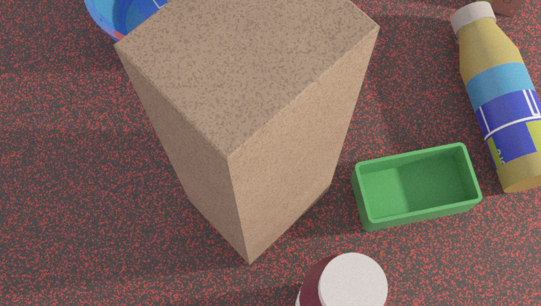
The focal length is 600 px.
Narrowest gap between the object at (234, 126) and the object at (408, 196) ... 0.7 in
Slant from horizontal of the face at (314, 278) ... 72 degrees
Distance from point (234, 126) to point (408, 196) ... 9.6 in
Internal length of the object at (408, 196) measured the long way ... 2.9 in
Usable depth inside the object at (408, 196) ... 0.9 in
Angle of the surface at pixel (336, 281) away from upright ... 90 degrees
